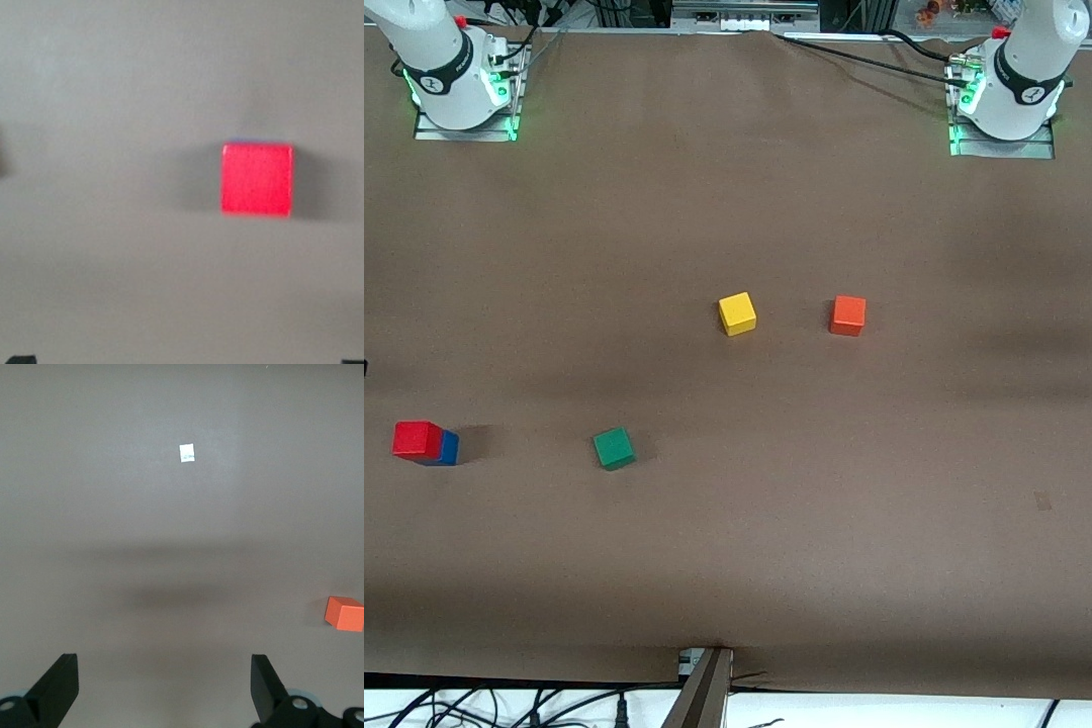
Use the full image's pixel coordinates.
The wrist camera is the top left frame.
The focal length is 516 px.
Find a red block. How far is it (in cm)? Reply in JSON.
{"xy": [258, 180], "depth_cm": 38.4}
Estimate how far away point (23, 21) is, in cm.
46.8
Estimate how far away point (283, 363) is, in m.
0.469
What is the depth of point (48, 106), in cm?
47.4
